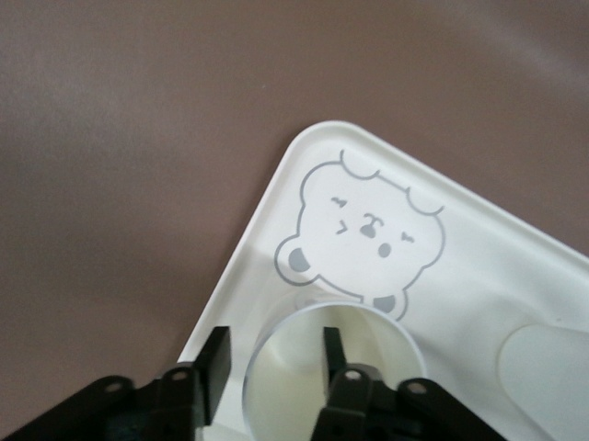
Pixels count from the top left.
would 0.15 metres of forward travel leave the gripper short of the tray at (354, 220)
No.
The tray, relative to the gripper: left side or right side?
Right.
